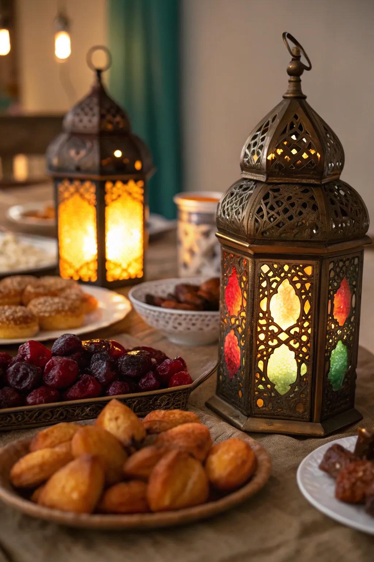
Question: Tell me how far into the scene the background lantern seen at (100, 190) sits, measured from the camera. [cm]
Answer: 111.6 centimeters

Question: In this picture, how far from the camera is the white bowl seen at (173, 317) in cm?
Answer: 95.8 centimeters

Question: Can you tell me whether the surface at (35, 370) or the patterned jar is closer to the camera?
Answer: the surface at (35, 370)

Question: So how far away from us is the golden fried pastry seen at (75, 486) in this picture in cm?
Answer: 67.3 centimeters

